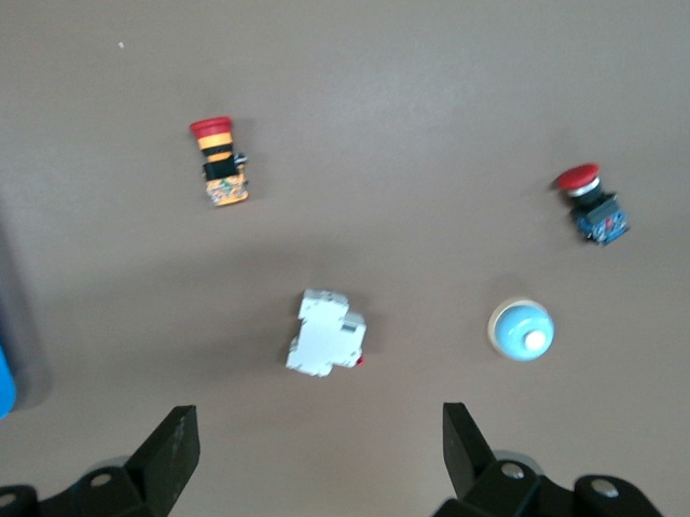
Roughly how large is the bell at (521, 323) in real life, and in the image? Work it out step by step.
Physical size ≈ 6.5 cm
Endpoints: (521, 298), (521, 361)
Apparent size = 361 - 298 = 63 px
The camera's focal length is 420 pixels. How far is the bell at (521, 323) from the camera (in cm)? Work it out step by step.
Distance = focal length * physical size / apparent size = 420 * 6.5 / 63 = 43.3 cm
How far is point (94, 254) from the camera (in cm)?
41.4
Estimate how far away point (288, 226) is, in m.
0.42
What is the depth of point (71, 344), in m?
0.43
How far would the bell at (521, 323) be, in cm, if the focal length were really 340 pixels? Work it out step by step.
Distance = focal length * physical size / apparent size = 340 * 6.5 / 63 = 35.1 cm
